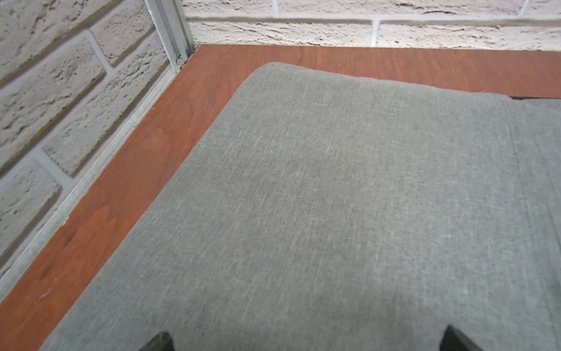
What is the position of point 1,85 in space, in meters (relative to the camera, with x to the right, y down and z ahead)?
(-0.217, -0.066, 0.242)

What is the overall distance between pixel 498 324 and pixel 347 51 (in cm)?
32.5

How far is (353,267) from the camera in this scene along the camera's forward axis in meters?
0.14

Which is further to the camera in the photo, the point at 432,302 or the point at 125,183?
the point at 125,183

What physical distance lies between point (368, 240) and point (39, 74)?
308 mm

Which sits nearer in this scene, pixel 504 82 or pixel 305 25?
pixel 504 82

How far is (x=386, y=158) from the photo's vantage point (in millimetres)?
179

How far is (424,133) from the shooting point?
188mm

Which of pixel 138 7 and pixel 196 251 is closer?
pixel 196 251

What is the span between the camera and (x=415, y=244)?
139 mm

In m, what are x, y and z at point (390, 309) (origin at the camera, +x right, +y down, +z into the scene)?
(0.053, 0.061, 0.124)

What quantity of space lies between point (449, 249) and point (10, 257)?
337mm

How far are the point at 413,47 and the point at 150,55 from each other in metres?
0.36

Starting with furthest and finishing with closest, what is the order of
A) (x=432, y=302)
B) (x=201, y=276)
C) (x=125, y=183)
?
(x=125, y=183)
(x=201, y=276)
(x=432, y=302)

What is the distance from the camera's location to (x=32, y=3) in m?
0.26

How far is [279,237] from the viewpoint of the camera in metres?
0.15

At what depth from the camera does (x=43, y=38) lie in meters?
0.27

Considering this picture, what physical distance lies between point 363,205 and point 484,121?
0.389ft

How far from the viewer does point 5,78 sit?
0.800ft

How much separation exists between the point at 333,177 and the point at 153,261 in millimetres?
114

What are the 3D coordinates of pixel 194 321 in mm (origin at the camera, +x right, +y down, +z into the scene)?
(-39, 64, 131)

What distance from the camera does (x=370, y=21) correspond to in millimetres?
353

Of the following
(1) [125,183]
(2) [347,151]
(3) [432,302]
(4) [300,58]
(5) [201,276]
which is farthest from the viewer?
(4) [300,58]
